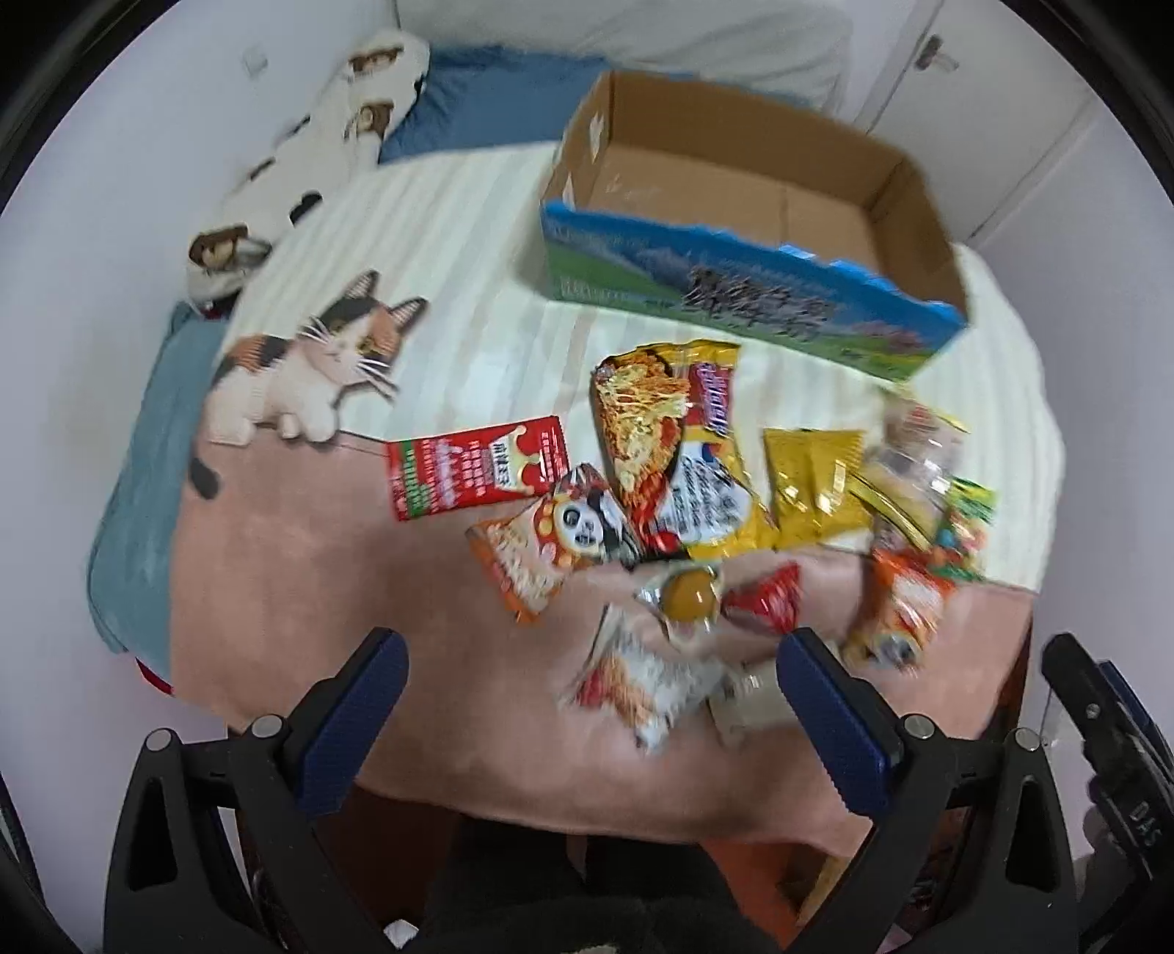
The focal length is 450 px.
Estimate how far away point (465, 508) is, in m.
0.327
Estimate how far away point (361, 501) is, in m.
0.316
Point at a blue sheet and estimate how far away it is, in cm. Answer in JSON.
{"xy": [470, 117], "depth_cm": 88.8}
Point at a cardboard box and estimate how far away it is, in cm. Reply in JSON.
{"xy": [690, 200], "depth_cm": 37.1}
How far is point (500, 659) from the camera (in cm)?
31.0
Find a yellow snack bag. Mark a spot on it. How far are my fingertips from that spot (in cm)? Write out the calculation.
Where the fingertips would meet: at (589, 612), depth ≈ 13.1 cm
Yellow snack bag: at (662, 398), depth ≈ 31.4 cm
Forward = object depth - fingertip depth = 31.4 - 13.1 = 18.3 cm
Right of the fingertips ≈ 5.1 cm
Down from the fingertips ≈ -10.4 cm
Total distance = √(forward² + right² + down²) = √(18.3² + 5.1² + (-10.4)²) = 21.7 cm
